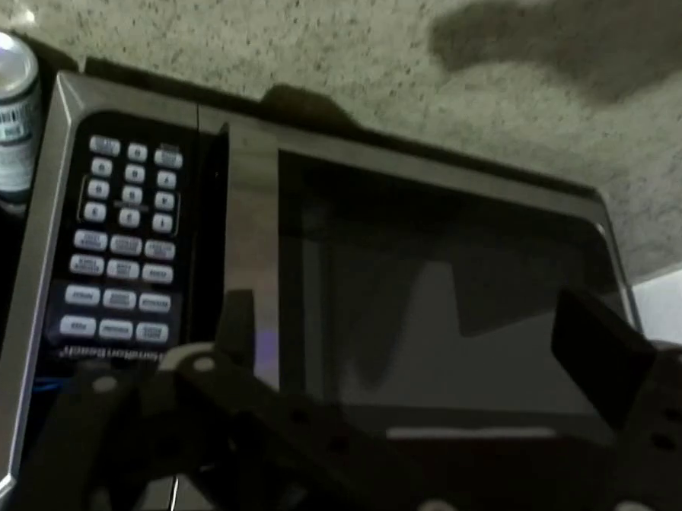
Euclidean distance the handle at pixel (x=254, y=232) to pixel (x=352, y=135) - 7.2 inches
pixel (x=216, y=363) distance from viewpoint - 4.5 inches
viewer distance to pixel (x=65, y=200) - 11.9 inches
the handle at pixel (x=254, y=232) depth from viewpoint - 12.2 inches
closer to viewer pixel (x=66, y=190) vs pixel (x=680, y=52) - Pixel (x=66, y=190)
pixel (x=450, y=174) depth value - 17.8 inches
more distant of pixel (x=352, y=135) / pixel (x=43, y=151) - Pixel (x=352, y=135)
